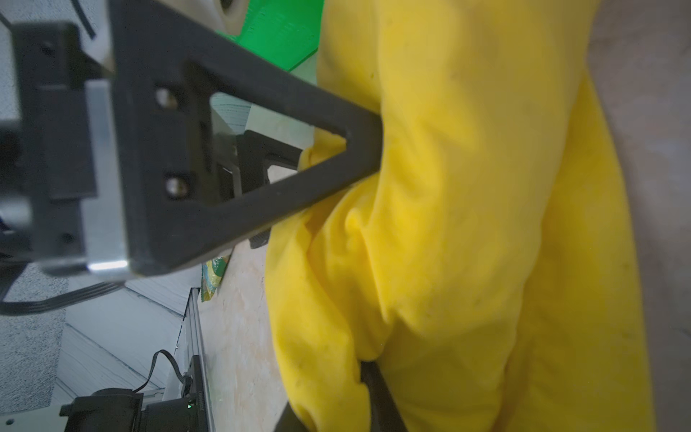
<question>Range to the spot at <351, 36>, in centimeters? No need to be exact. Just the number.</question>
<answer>8</answer>
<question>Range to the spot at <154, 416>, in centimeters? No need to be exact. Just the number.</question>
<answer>34</answer>
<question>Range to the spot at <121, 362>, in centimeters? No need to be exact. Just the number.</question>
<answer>58</answer>
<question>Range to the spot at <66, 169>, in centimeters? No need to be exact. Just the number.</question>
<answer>5</answer>
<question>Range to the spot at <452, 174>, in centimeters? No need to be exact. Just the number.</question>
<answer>6</answer>
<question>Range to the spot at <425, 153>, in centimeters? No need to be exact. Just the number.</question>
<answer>6</answer>
